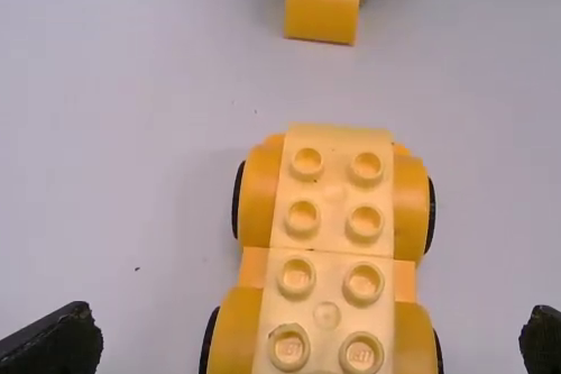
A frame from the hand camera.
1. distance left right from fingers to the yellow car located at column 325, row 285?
From here, 0.4 cm to the right.
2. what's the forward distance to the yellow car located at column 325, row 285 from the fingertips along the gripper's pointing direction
1.3 cm in the pointing direction.
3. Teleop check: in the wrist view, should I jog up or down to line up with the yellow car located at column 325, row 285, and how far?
Looks like 0.1 cm up.
